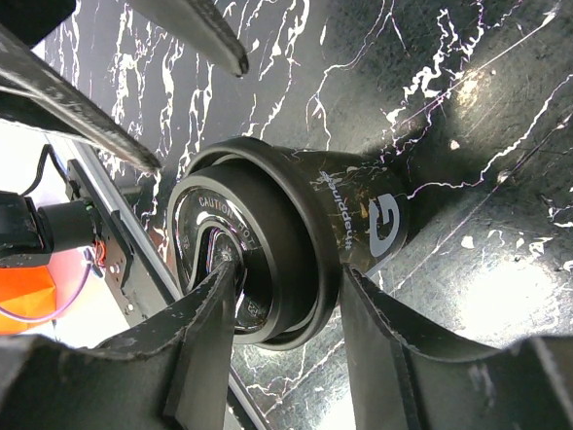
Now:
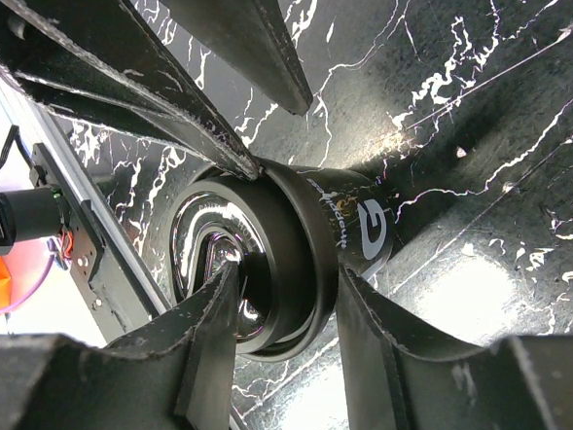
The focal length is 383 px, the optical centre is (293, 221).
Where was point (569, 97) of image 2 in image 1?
[558, 81]
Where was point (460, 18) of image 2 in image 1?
[445, 11]
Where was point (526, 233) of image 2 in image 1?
[524, 223]
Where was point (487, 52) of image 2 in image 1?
[474, 42]
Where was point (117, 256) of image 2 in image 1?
[145, 262]
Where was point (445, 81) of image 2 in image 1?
[434, 74]
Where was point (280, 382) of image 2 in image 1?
[297, 380]
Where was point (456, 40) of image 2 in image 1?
[443, 32]
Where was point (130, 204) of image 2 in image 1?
[154, 213]
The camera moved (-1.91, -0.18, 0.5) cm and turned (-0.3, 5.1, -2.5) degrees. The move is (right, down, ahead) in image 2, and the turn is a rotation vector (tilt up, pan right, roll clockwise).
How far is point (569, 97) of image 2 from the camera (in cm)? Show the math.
In image 1: (558, 81)
Lens distortion: small
Without the rotation = (558, 81) rotated by (0.3, -5.1, 2.5) degrees = (516, 97)
Parallax in x = 516 - 569 = -53 px
Pixels from centre = 516 - 293 = 223 px
Depth = (focal length * move right - pixels from centre * move ahead) / parallax = (383 * (-1.91) - 223 * 0.5) / (-53) = (-731.53 - 111.5) / (-53) = -843.03 / (-53) = 15.9 cm
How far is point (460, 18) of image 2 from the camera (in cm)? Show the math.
In image 1: (445, 11)
Lens distortion: small
Without the rotation = (445, 11) rotated by (0.3, -5.1, 2.5) degrees = (416, 21)
Parallax in x = 416 - 460 = -44 px
Pixels from centre = 416 - 293 = 123 px
Depth = (focal length * move right - pixels from centre * move ahead) / parallax = (383 * (-1.91) - 123 * 0.5) / (-44) = (-731.53 - 61.5) / (-44) = -793.03 / (-44) = 18.0 cm
